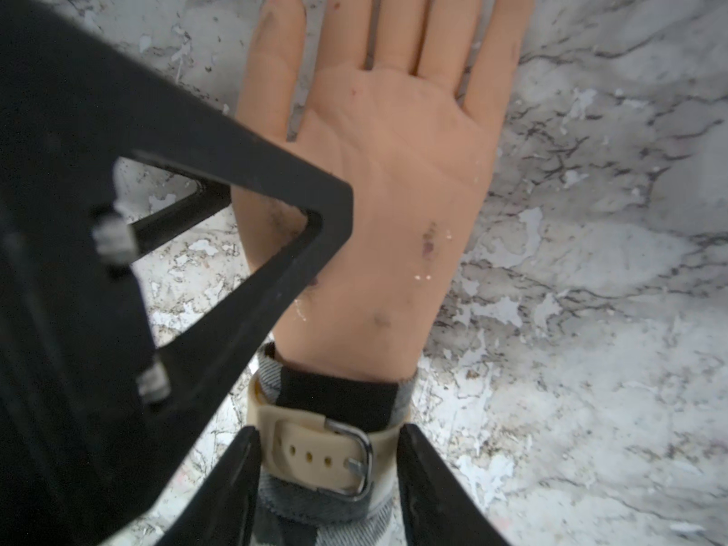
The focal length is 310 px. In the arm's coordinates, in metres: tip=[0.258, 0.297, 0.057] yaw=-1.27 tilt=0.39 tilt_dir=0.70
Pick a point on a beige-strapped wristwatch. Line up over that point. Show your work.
Beige-strapped wristwatch: pixel (310, 457)
Where the gripper would land: (323, 445)
Gap right in the picture ≈ -0.003 m
Gap up in the picture ≈ 0.001 m
Picture right, in the arm's axes = (cos(yaw), sin(yaw)) = (cos(-1.27), sin(-1.27)) = (0.296, -0.955)
Picture up, in the arm's axes = (-sin(yaw), cos(yaw)) = (0.955, 0.296)
Move = gap right × picture right + gap up × picture up = -0.003 × (0.296, -0.955) + 0.001 × (0.955, 0.296) = (0.000, 0.003) m
New position = tip + move = (0.258, 0.297) + (0.000, 0.003) = (0.258, 0.300) m
Length of the move = √(0.000² + 0.003²) = 0.003 m
Lined up already (within 0.02 m)? 0.003 < 0.02, so yes
